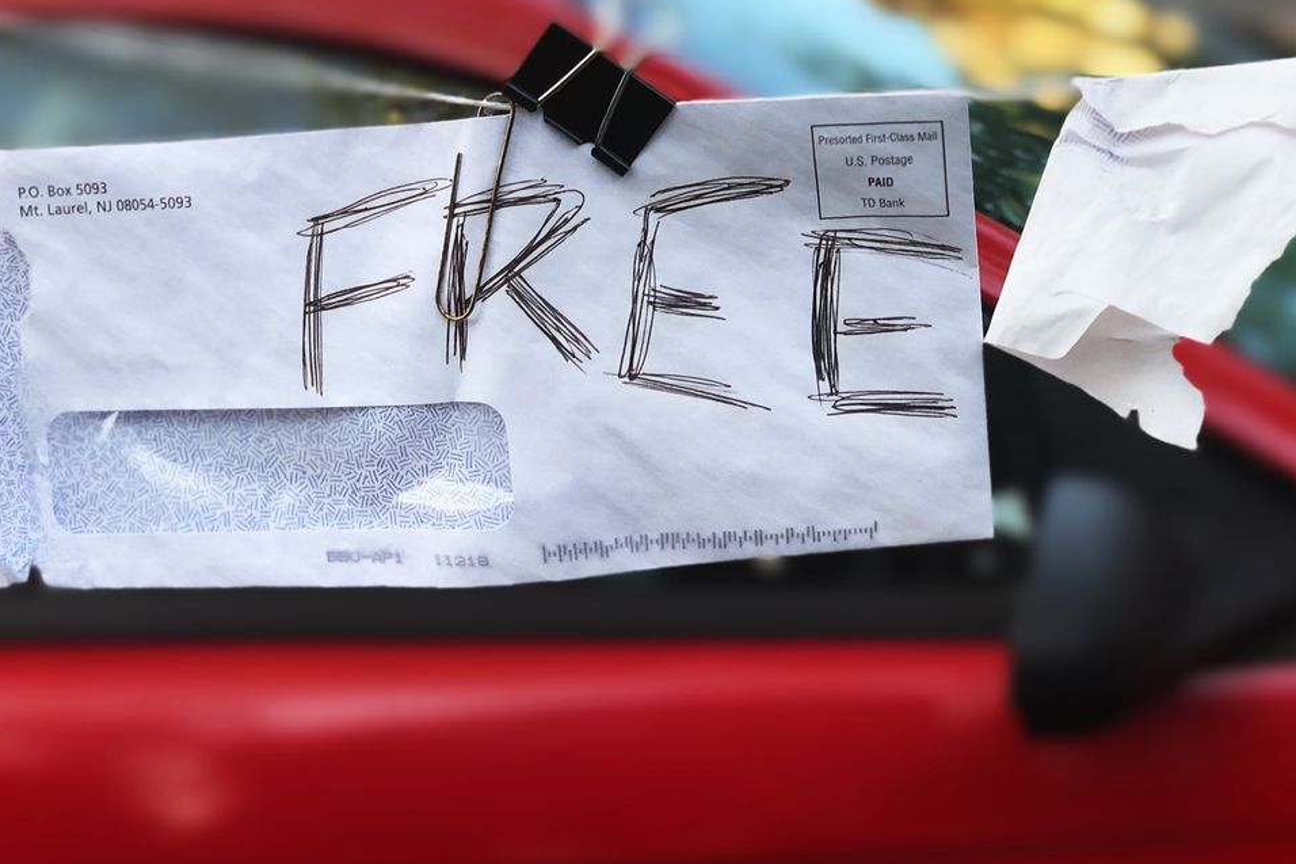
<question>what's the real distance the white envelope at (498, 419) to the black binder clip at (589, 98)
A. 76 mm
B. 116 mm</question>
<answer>A.</answer>
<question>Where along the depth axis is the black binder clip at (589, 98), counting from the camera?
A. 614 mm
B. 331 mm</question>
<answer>A.</answer>
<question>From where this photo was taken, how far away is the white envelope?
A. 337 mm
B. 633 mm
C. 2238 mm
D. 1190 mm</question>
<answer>B.</answer>
